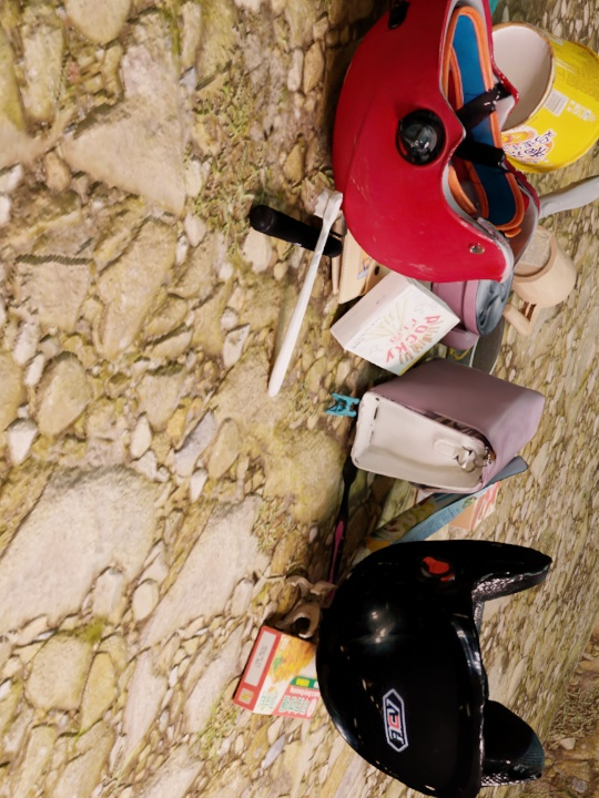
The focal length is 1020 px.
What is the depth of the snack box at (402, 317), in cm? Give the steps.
Endpoints: (358, 356), (431, 290)
True span ≈ 9.4 cm
Apparent span = √((431 − 358)² + (356 − 290)²) = 98 px
Depth = focal length × true span ÷ apparent span = 1020 × 9.4 ÷ 98 = 97.8 cm
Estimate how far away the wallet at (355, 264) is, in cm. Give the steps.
Endpoints: (344, 212), (350, 300)
True span ≈ 7.8 cm
Apparent span = √((350 − 344)² + (300 − 212)²) = 88 px
Depth = focal length × true span ÷ apparent span = 1020 × 7.8 ÷ 88 = 90.4 cm
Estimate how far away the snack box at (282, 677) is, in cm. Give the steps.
Endpoints: (297, 636), (268, 715)
True span ≈ 8.4 cm
Apparent span = √((297 − 268)² + (715 − 636)²) = 84 px
Depth = focal length × true span ÷ apparent span = 1020 × 8.4 ÷ 84 = 102.0 cm
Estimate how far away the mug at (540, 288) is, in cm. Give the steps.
Endpoints: (556, 237), (509, 324)
True span ≈ 12.5 cm
Apparent span = √((556 − 509)² + (324 − 237)²) = 99 px
Depth = focal length × true span ÷ apparent span = 1020 × 12.5 ÷ 99 = 128.8 cm
